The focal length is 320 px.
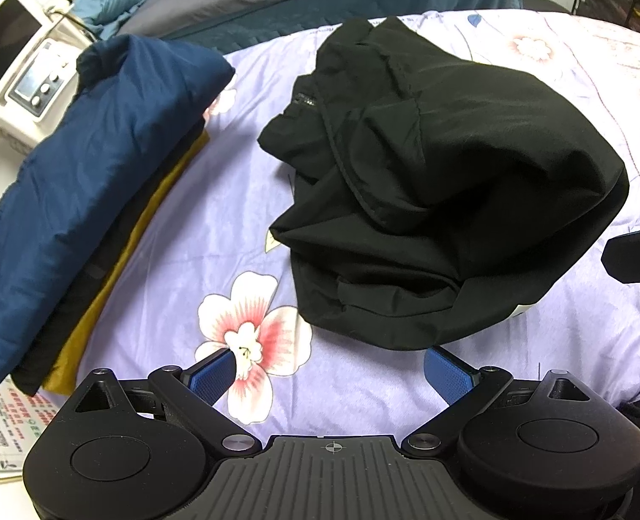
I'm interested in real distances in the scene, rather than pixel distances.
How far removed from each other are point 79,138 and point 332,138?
0.322 metres

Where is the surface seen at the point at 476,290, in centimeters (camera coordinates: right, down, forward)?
(10.8, 2.0, 19.9)

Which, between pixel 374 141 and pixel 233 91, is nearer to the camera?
pixel 374 141

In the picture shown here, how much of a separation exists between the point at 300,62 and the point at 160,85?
10.23 inches

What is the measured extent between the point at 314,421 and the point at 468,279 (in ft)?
0.728

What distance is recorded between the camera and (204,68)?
0.312m

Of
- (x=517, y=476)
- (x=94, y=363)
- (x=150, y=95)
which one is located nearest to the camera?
(x=517, y=476)

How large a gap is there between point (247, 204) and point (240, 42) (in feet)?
2.886

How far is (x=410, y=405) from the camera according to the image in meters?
0.290

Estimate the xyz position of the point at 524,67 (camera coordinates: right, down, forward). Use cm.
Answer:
(31.2, -30.2, 34.0)

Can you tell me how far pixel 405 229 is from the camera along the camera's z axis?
22.8cm

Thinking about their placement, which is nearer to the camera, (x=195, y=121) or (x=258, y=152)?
(x=195, y=121)

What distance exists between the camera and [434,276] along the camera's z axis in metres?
0.220

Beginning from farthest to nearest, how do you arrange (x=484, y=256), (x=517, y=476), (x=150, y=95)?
(x=150, y=95)
(x=484, y=256)
(x=517, y=476)

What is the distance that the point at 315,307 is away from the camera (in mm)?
299

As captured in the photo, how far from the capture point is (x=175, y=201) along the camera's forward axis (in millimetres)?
440

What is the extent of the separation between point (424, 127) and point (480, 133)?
61 millimetres

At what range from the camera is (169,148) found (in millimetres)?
345

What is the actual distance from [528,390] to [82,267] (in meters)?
0.458

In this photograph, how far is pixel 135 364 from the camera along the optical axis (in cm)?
37.5

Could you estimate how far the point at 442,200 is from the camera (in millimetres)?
194

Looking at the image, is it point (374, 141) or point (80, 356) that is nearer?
point (374, 141)

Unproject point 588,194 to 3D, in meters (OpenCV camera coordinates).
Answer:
(0.114, -0.029, 0.095)
